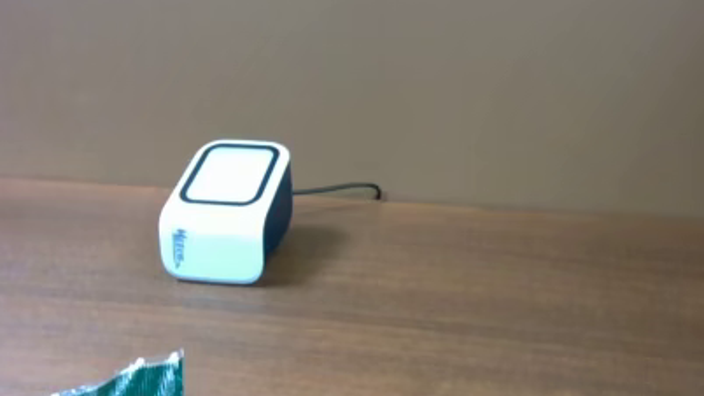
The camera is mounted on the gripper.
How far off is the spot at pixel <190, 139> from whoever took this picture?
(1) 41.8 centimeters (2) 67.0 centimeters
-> 2
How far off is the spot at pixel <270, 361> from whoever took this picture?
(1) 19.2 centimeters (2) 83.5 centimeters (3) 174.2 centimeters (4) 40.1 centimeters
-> 4
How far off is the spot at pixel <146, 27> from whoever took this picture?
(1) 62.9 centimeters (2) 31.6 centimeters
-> 1
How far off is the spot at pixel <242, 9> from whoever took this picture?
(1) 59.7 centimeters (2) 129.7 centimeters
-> 1
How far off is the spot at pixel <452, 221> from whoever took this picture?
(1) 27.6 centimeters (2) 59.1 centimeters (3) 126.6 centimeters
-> 2
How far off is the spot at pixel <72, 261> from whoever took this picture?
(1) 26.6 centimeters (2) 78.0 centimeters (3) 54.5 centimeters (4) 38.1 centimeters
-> 3
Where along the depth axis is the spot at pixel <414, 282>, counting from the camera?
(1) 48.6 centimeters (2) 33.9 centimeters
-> 1
